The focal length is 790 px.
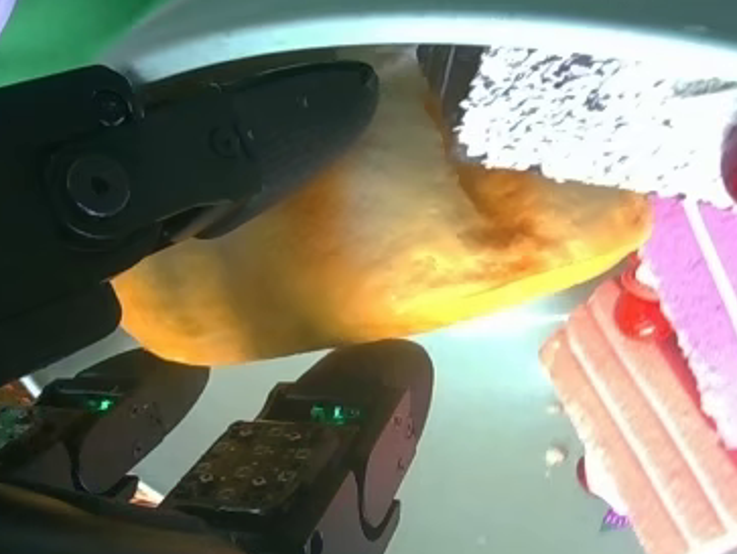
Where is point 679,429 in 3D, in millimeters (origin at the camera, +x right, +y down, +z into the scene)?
(68, 34, 179)

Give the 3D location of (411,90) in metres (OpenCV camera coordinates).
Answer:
(0.006, -0.027, 0.121)

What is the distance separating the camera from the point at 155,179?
82 millimetres

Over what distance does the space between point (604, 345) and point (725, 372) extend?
31mm

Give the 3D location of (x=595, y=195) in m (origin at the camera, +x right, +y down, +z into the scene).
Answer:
(0.036, -0.013, 0.135)

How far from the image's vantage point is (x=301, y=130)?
3.85 inches

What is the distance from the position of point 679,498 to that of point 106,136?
0.15 m

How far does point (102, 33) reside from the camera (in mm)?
195

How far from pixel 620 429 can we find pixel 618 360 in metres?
0.02

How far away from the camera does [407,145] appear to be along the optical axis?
0.12m

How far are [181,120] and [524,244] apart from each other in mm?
66

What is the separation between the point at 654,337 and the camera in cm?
18.1

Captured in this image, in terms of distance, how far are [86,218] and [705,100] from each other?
8.8 cm

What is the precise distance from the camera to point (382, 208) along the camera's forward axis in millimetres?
118

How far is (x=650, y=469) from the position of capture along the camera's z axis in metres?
0.18

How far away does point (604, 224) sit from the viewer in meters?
0.14

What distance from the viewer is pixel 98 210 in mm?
77

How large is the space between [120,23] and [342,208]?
10.6cm
